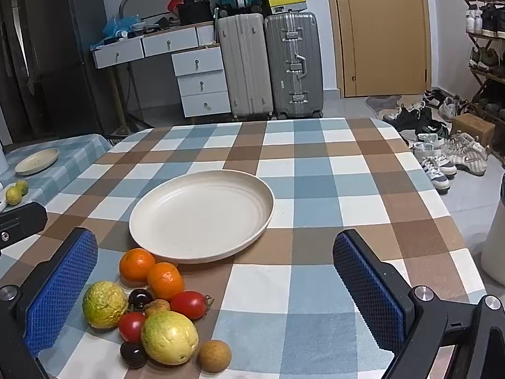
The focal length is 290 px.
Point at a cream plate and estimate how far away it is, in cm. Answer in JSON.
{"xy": [203, 216], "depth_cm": 38.7}
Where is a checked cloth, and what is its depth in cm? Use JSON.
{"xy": [307, 364], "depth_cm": 17.2}
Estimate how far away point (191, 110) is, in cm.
228.5
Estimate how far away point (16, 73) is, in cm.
238.3
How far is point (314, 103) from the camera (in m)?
2.089
